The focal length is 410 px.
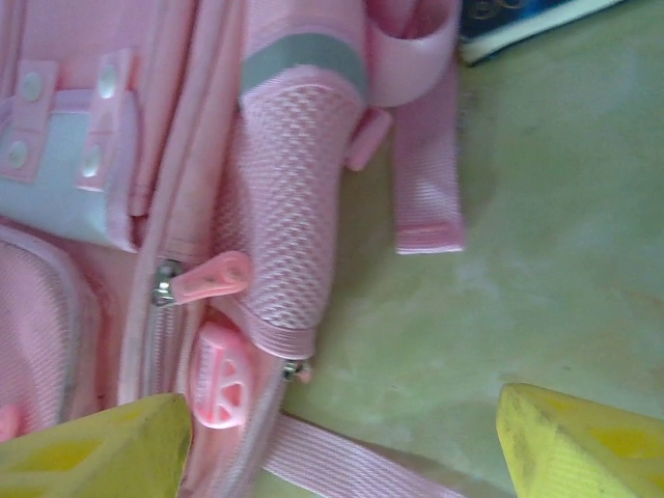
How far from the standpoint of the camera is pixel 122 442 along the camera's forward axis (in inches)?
2.70

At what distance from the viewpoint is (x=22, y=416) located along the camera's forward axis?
0.167 meters

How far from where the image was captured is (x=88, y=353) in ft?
0.517

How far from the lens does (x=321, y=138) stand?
0.379 ft

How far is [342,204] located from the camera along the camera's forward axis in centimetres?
17.2

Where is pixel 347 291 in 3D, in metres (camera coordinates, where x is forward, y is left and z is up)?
(0.168, -0.005, -0.017)

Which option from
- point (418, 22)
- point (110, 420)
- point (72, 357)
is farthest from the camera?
point (72, 357)

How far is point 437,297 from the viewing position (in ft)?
0.497

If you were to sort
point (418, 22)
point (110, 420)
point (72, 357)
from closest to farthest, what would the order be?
1. point (110, 420)
2. point (418, 22)
3. point (72, 357)

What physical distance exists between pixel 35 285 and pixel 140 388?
6.6 centimetres

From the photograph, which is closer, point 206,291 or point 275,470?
point 206,291

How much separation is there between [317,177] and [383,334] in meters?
0.072

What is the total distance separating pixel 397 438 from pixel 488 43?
0.488ft

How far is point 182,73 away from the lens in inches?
5.96

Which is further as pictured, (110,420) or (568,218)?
(568,218)

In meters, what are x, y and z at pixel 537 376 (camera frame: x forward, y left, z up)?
(0.134, -0.068, -0.042)

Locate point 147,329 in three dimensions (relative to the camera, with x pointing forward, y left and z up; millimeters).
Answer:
(137, 64, -27)

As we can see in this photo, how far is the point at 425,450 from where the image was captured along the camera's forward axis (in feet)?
0.485

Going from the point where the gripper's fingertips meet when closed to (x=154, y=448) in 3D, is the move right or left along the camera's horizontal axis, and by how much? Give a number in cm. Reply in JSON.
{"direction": "left", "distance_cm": 3.7}

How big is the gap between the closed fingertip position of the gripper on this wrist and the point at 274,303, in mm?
44

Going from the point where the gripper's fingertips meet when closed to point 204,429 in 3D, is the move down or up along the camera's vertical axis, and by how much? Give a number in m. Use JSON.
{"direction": "down", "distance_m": 0.026}

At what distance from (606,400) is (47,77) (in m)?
0.255

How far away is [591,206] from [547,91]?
0.143 feet

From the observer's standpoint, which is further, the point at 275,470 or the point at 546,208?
the point at 275,470

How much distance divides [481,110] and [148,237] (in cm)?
12.9

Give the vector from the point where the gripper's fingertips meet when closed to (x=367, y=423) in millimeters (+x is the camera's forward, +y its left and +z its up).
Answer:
(65, -11, -32)

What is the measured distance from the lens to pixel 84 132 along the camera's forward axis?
16.8 centimetres
